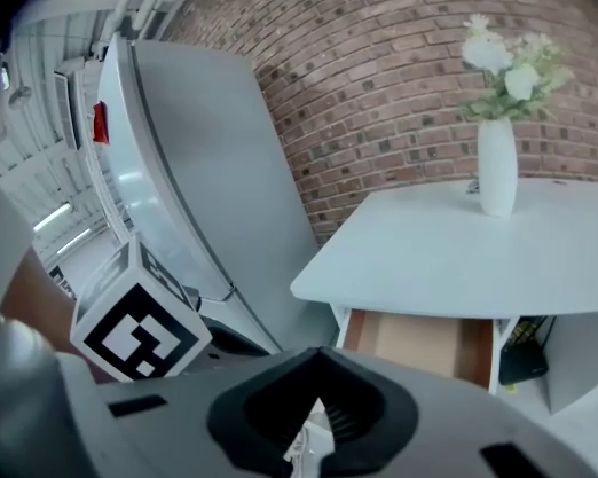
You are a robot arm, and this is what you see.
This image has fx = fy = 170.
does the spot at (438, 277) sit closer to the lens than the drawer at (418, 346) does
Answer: Yep.
